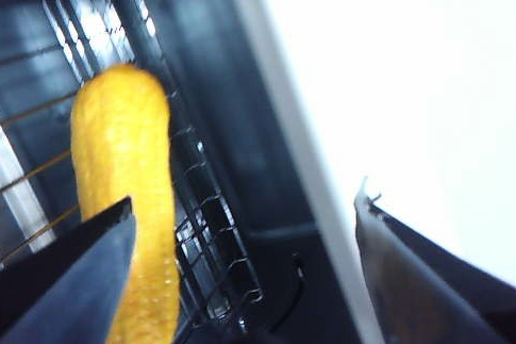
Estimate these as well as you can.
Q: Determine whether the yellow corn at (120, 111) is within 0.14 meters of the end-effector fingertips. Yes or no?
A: Yes
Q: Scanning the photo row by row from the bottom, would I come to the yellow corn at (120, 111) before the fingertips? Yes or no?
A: No
